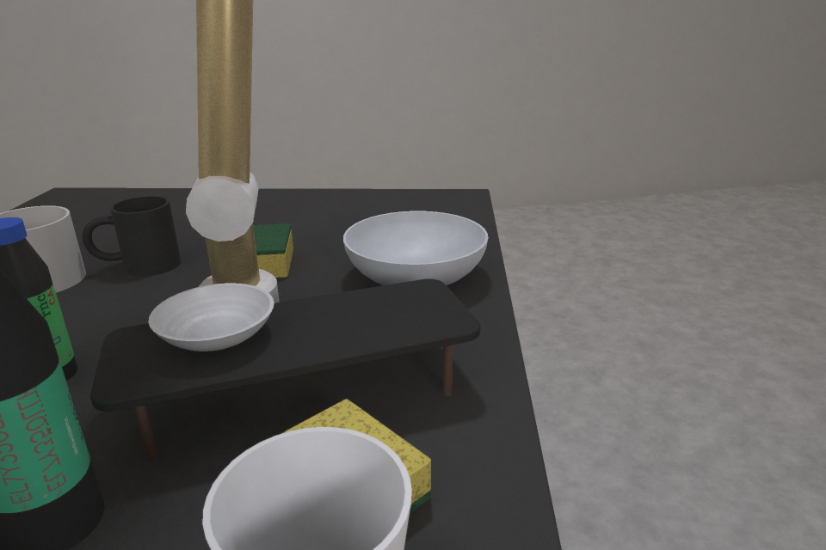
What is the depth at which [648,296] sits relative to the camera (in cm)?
229.2

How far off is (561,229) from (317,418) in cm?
264.2

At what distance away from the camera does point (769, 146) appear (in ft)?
11.281

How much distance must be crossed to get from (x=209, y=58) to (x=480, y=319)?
35.3 cm

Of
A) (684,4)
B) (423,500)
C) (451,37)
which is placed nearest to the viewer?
(423,500)

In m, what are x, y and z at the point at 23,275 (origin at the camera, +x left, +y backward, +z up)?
(0.313, -0.485, 0.000)

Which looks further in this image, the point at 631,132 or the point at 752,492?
the point at 631,132

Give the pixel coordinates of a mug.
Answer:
(139, 235)

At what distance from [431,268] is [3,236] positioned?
0.373 m

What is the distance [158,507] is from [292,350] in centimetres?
13.8

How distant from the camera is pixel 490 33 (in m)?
2.834

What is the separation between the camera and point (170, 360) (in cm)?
44.9

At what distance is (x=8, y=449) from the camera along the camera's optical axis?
33.0cm

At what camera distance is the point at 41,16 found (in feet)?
7.934

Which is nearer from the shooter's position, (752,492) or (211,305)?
(211,305)

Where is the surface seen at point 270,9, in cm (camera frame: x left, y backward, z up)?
(61.1, -258.9, 113.9)

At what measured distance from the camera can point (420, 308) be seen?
1.696 ft

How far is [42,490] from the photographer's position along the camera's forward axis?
349 mm
